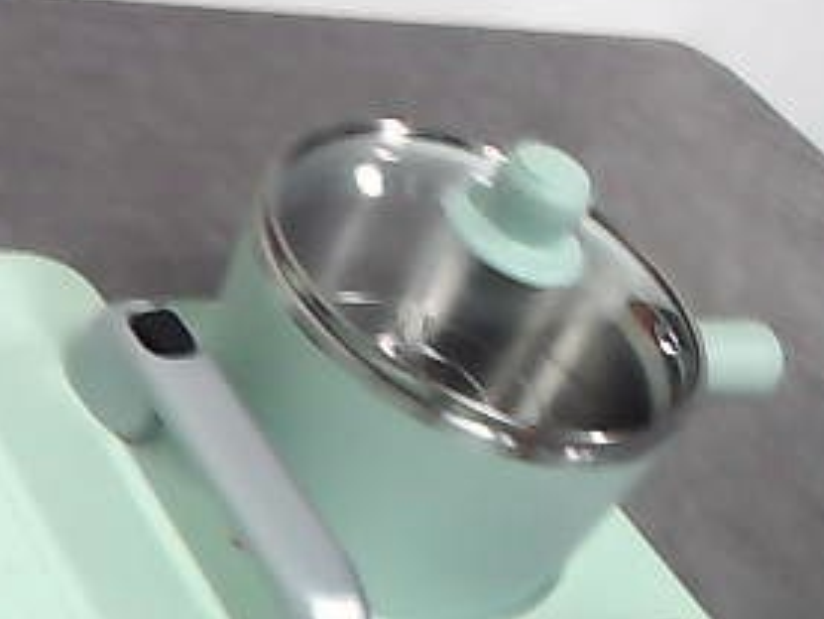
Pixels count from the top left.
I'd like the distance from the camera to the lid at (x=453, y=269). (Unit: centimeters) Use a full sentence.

The lid at (x=453, y=269) lies at roughly 42.6 cm from the camera.

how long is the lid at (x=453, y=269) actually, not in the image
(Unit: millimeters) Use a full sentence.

Measured end to end, the lid at (x=453, y=269) is approximately 150 mm.

